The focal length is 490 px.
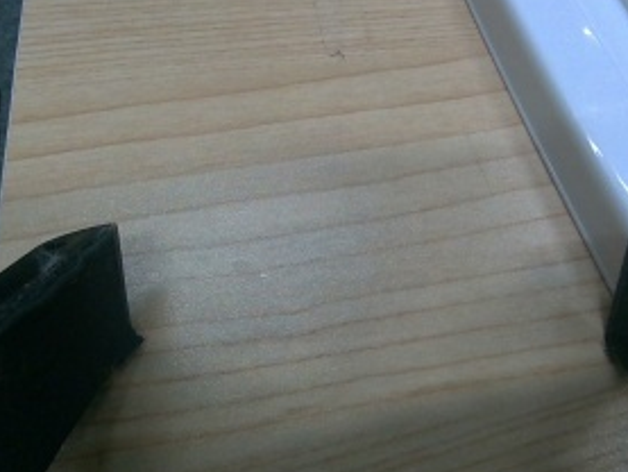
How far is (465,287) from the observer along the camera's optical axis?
0.341 feet

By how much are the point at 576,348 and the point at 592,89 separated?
61 millimetres

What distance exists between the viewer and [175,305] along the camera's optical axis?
103 mm

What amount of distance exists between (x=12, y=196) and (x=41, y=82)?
0.107 ft

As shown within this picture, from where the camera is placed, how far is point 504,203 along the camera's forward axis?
0.367 feet

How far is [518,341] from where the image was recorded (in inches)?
3.91

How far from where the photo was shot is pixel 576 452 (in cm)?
9.1

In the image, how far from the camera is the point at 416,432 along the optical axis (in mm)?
93

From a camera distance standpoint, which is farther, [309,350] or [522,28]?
[522,28]

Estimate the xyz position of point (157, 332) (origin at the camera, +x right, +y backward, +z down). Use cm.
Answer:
(-3.2, -10.1, 2.0)

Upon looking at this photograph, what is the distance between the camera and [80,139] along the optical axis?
119 millimetres

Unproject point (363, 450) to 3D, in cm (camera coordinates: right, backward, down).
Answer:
(0.9, -9.2, 4.0)

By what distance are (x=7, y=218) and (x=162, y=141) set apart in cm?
3.8

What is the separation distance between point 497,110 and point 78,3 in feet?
0.386

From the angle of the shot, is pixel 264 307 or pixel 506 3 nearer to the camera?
pixel 264 307

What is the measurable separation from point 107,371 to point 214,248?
3.6cm

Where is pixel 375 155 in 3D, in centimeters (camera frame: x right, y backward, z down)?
(1.5, -11.7, -1.9)

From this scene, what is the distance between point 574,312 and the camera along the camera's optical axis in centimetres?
10.2

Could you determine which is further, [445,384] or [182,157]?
[182,157]

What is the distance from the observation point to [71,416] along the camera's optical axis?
0.070 metres

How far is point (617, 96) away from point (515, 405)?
2.98 inches
